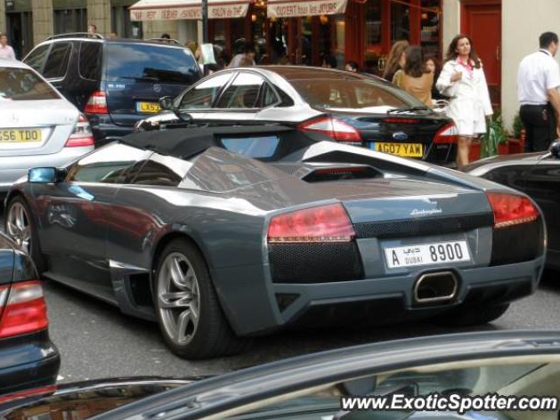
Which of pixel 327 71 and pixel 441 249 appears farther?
pixel 327 71

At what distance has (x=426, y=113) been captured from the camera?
10.1m

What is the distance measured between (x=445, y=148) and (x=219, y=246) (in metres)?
5.03

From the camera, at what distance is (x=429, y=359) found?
7.25 feet

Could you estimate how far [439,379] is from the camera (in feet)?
7.41

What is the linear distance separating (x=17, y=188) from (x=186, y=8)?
50.6 feet

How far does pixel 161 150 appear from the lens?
6430mm

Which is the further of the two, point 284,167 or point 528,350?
point 284,167

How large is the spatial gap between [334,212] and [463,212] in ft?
2.39

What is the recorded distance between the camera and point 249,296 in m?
5.27

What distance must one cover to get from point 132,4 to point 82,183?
74.2 ft

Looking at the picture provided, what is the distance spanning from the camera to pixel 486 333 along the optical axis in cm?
240

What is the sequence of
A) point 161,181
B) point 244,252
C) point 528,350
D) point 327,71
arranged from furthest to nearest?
1. point 327,71
2. point 161,181
3. point 244,252
4. point 528,350

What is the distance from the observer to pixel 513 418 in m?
2.32

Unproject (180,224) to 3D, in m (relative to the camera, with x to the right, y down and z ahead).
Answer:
(-0.52, 0.08, 5.70)

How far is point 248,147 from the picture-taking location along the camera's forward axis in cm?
671

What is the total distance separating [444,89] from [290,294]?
7.66 metres

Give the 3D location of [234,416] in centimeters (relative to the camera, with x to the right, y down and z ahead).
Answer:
(-9, 40, 214)

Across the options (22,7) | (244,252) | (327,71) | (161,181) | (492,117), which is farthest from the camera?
(22,7)

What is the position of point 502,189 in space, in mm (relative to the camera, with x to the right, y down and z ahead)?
(1178, -106, 5835)

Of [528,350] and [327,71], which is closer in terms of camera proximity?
[528,350]

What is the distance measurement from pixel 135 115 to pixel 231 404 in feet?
39.2

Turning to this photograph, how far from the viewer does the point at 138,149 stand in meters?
6.71
